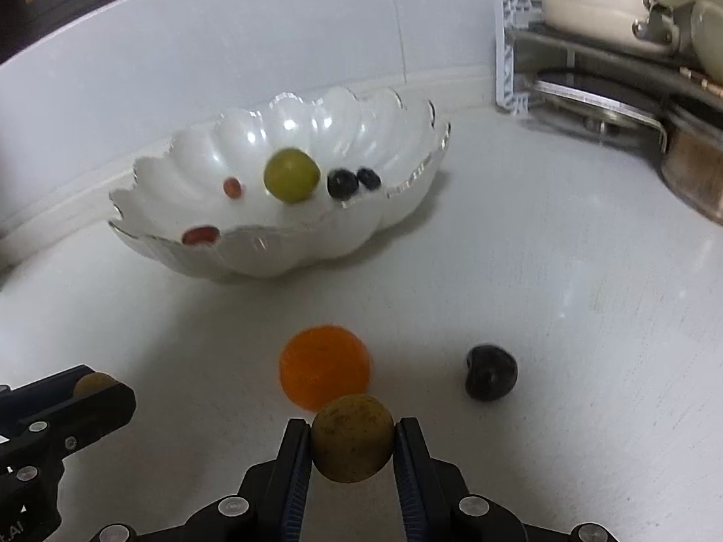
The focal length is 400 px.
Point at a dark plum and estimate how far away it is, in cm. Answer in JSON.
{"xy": [490, 372], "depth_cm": 18.3}
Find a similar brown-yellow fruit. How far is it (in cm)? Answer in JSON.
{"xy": [353, 438], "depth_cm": 10.9}
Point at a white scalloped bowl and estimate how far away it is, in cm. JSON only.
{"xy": [281, 255], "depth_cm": 23.3}
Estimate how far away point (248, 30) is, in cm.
35.4
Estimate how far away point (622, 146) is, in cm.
38.8
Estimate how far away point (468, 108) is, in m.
0.493
